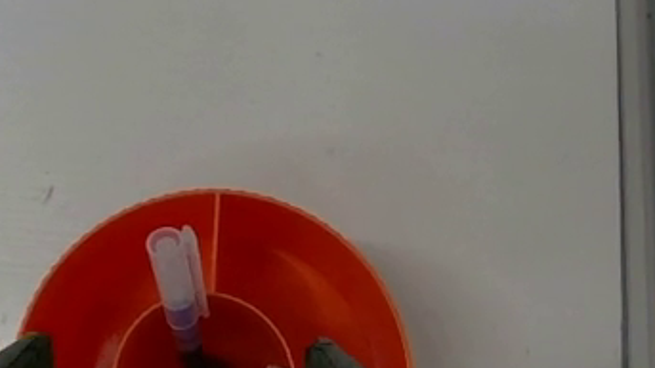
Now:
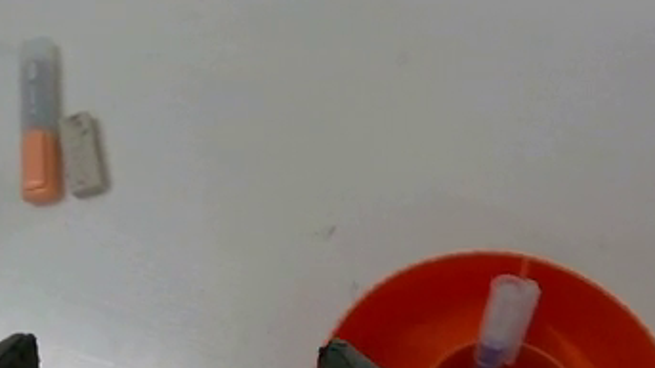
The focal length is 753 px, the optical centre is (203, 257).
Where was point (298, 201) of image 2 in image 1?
[8, 167]
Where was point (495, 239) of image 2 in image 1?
[221, 167]
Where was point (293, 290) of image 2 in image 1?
[19, 268]
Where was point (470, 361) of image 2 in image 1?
[166, 324]
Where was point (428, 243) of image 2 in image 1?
[153, 185]
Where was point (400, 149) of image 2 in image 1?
[107, 89]
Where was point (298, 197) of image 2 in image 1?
[8, 163]
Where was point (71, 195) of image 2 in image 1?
out of view
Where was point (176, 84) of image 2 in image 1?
out of view
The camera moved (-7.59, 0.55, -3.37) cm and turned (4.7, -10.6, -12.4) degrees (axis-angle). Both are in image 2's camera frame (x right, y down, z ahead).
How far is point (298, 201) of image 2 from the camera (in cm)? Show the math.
In image 1: (8, 167)
Lens distortion: small
Without the rotation = (8, 167) rotated by (-4.7, 10.6, 12.4) degrees = (168, 207)
Disparity in x = 168 - 298 = -130 px
Pixels from centre = 168 - 203 = -35 px
Depth = (focal length · move right - pixels from centre · move ahead) / disparity = (753 · (-7.59) - (-35) · (-3.37)) / (-130) = (-5715.27 - 117.95) / (-130) = -5833.22 / (-130) = 44.9 cm
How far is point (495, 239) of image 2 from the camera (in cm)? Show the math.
In image 1: (221, 167)
Lens distortion: small
Without the rotation = (221, 167) rotated by (-4.7, 10.6, 12.4) degrees = (374, 249)
Disparity in x = 374 - 495 = -121 px
Pixels from centre = 374 - 203 = 171 px
Depth = (focal length · move right - pixels from centre · move ahead) / disparity = (753 · (-7.59) - 171 · (-3.37)) / (-121) = (-5715.27 - (-576.27)) / (-121) = -5139 / (-121) = 42.5 cm
